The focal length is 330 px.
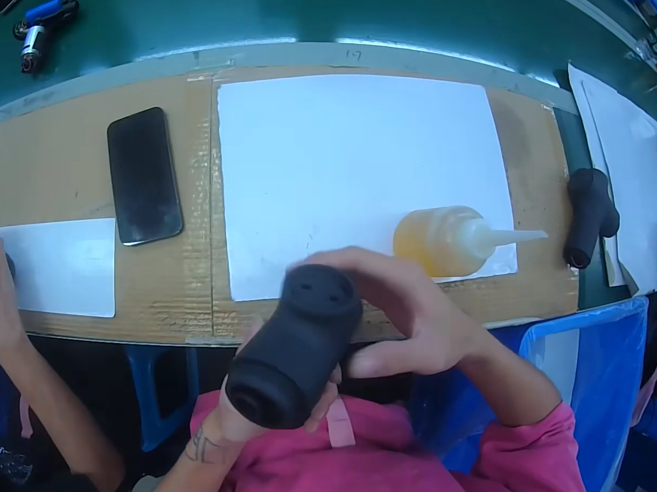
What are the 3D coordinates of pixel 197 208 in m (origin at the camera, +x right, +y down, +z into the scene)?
(-0.128, -0.038, 0.308)

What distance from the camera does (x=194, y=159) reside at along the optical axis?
310 millimetres

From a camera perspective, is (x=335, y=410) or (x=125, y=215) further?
(x=335, y=410)

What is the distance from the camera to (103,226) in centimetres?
28.9

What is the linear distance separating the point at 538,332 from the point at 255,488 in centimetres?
38.5

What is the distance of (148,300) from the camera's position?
29.6 centimetres

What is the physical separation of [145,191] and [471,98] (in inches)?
15.42

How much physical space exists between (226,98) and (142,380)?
53.9 cm

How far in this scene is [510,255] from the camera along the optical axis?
350 millimetres

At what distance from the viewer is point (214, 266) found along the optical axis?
30.7 centimetres

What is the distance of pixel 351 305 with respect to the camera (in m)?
0.183

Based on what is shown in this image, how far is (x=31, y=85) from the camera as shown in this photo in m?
0.305

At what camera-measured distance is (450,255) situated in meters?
0.253

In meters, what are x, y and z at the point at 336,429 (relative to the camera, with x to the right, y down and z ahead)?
(0.020, 0.225, 0.365)

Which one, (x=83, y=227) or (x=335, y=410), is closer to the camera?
(x=83, y=227)

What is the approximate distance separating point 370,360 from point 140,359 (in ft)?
1.791

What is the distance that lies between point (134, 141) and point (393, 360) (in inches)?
12.55

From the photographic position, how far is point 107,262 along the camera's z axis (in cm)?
28.8

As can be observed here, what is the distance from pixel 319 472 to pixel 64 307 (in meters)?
0.348

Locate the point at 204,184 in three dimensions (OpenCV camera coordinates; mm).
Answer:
(-122, -64, 311)
